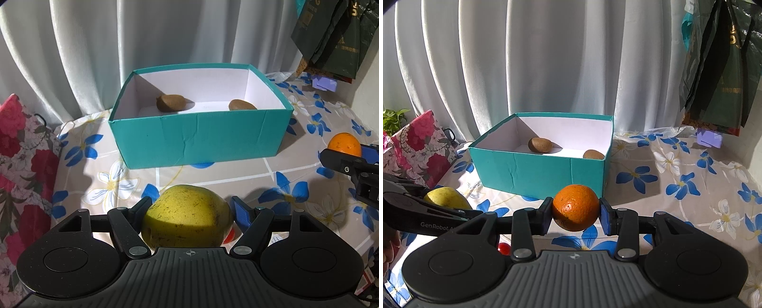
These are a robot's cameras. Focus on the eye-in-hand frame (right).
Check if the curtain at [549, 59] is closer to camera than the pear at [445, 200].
no
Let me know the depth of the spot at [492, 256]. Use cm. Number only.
5.1
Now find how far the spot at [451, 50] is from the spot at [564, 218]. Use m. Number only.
0.630
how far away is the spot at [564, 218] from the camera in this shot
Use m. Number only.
0.116
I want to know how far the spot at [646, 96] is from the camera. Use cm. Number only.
51.4
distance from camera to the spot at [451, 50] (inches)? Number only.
15.4
